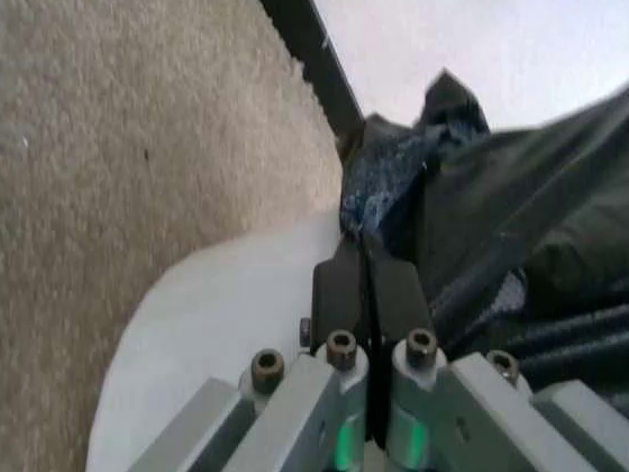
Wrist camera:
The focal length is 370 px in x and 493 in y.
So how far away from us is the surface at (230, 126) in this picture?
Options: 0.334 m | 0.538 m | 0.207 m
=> 0.334 m
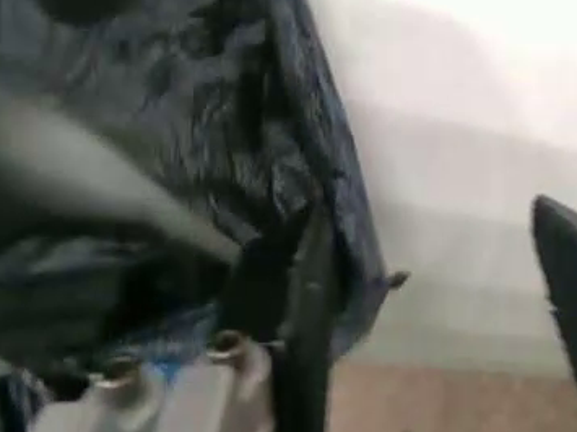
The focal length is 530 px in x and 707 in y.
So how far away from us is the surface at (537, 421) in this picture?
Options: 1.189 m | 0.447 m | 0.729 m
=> 0.447 m
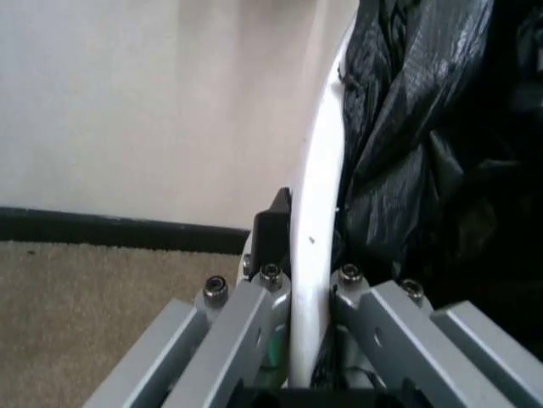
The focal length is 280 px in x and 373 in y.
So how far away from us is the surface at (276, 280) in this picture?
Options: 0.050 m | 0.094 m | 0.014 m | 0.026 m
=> 0.094 m
